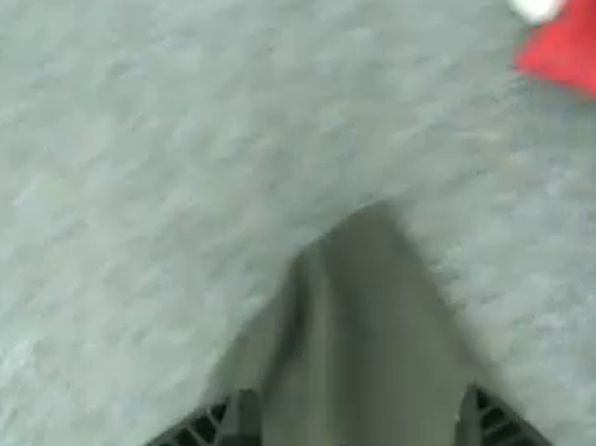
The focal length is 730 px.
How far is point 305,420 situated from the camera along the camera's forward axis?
303 mm

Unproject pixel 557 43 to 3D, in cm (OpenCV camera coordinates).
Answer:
(10.8, -7.4, 31.5)

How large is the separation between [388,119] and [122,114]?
0.428ft

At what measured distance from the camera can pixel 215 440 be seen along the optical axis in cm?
11.5

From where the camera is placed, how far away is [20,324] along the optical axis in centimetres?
33.8

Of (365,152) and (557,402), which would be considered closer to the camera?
(557,402)

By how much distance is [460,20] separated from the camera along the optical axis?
1.175ft

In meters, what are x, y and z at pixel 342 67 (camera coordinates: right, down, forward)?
(0.021, -0.074, 0.359)

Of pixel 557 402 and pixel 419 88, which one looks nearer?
pixel 557 402

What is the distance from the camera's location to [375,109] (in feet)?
1.143

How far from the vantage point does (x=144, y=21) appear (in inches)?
15.23

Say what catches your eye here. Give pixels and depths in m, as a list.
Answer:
- brown shirt (354, 370): 0.307 m
- desk (78, 191): 0.358 m

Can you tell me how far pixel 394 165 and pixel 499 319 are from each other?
3.31 inches

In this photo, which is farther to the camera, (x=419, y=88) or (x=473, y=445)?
(x=419, y=88)

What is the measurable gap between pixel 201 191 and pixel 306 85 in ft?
0.236

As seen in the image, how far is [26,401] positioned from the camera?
0.325 metres

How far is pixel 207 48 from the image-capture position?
37.5 cm

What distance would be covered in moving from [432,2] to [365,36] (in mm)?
36
